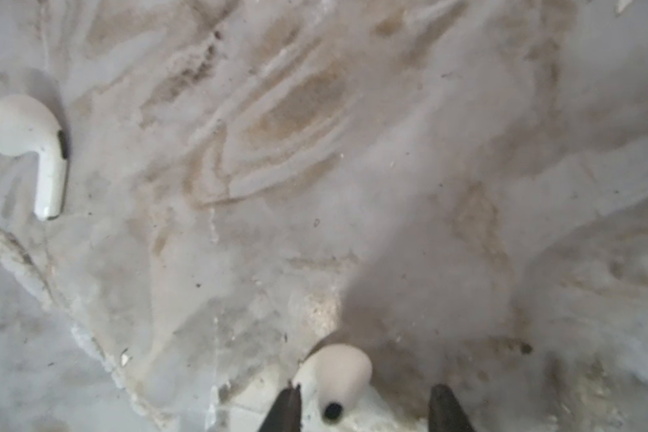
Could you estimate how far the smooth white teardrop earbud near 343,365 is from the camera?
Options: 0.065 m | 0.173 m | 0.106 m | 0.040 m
0.106 m
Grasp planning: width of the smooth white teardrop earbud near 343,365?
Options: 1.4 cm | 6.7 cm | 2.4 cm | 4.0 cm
1.4 cm
